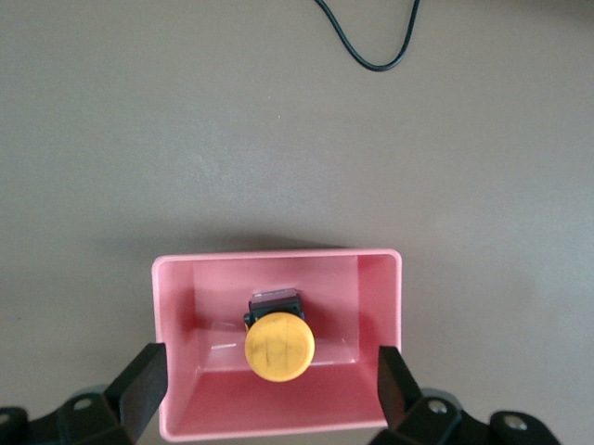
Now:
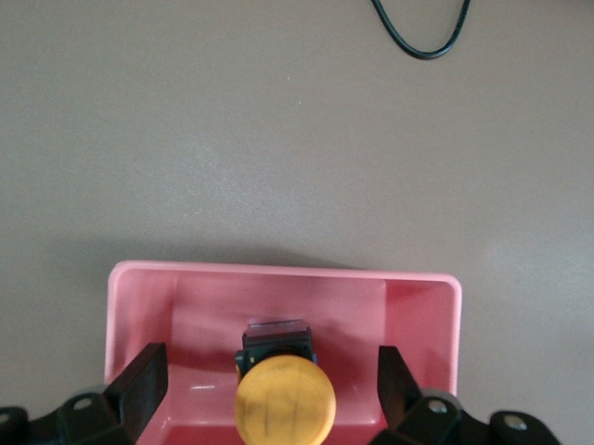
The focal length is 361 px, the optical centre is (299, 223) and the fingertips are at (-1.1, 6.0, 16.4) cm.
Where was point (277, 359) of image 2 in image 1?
[272, 315]
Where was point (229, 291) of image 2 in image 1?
[236, 270]
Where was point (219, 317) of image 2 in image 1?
[230, 289]
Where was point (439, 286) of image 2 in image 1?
[387, 257]
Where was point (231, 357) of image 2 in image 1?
[241, 318]
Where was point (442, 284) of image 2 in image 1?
[389, 256]
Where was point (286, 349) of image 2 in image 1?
[279, 309]
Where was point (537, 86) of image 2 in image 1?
[475, 85]
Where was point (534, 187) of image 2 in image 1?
[475, 169]
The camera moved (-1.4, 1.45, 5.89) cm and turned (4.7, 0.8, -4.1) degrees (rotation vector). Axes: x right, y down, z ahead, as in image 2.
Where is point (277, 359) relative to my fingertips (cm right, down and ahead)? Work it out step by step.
In image 1: (272, 315)
Lens distortion: small
Corrected for the turn = (272, 315) rotated by (-4.7, -0.8, 4.1) degrees = (258, 345)
Parallax in x = 258 − 277 = -19 px
Pixels from centre = 258 − 299 = -41 px
Depth = (focal length × move right − pixels from centre × move ahead) ÷ parallax = (361 × (-1.4) − (-41) × 5.89) ÷ (-19) = (-505.4 − (-241.49)) ÷ (-19) = -263.91 ÷ (-19) = 13.9 cm
Right of the camera = (x − centre x) × depth ÷ focal length = (277 − 299) × 13.9 ÷ 361 = -0.8 cm
Down from the camera = (y − centre y) × depth ÷ focal length = (359 − 223) × 13.9 ÷ 361 = 5.2 cm
Offset = (right, down, depth) − fingertips = (-0.8, 5.2, 13.9) − (-1.1, 6.0, 16.4) = (0.3, -0.8, -2.5) cm
Is that point where the fingertips would close? yes
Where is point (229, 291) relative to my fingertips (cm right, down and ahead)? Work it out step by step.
In image 1: (236, 270)
Lens distortion: small
Corrected for the turn = (236, 270) rotated by (-4.7, -0.8, 4.1) degrees = (226, 296)
Parallax in y = 296 − 291 = 5 px, too small to triangulate
Depth ≈ 21.0 cm
Right of the camera = (x − centre x) × depth ÷ focal length = (229 − 299) × 21.0 ÷ 361 = -4.1 cm
Down from the camera = (y − centre y) × depth ÷ focal length = (291 − 223) × 21.0 ÷ 361 = 4.0 cm
Offset = (right, down, depth) − fingertips = (-4.1, 4.0, 21.0) − (-1.1, 6.0, 16.4) = (-3.0, -2.0, 4.6) cm
Is that point where the fingertips would close? no
